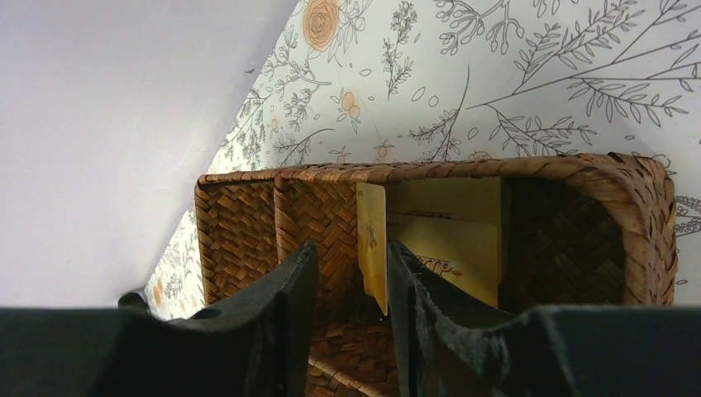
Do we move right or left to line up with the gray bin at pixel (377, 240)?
I can't find the gray bin in this picture.
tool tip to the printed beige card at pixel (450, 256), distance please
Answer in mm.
51 mm
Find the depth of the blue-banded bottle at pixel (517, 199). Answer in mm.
I don't see any blue-banded bottle in this image.
